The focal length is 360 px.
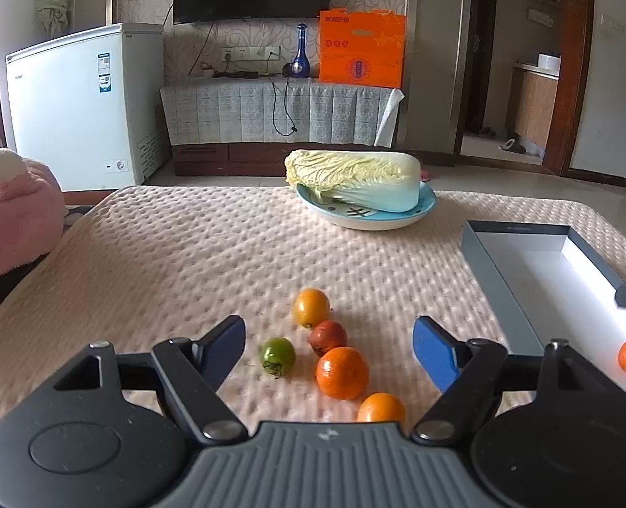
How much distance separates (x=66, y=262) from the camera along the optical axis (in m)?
0.381

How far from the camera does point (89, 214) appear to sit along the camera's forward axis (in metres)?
0.476

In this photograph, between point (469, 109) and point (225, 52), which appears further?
point (469, 109)

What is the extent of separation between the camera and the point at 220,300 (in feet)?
1.144

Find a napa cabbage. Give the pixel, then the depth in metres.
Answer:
[355,180], 0.477 metres

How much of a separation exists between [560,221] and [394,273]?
1.197 feet

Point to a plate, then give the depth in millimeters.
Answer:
[365, 221], 438 millimeters

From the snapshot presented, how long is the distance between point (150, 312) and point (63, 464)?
0.305m

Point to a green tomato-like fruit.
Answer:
(278, 357)

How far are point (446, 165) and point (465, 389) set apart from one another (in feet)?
7.839

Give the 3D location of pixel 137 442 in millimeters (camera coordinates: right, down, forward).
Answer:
(-33, 35, 54)

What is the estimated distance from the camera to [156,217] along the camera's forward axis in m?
0.489

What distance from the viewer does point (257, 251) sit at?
0.424m

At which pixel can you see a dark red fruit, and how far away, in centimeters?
(327,338), 27.6 centimeters

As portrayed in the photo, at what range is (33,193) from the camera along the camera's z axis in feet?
1.116

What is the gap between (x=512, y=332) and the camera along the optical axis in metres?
0.296

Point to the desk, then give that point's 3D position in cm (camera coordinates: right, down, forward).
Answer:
(162,264), at (-17.3, 1.3, 39.1)

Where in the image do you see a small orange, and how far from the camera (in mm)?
(380,408), 218 mm

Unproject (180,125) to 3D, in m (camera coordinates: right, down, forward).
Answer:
(-0.699, -0.660, 1.714)

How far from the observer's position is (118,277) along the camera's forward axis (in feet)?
1.194

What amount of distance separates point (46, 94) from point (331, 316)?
1.917 m

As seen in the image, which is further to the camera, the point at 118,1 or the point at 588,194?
the point at 588,194

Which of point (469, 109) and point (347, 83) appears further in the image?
point (469, 109)
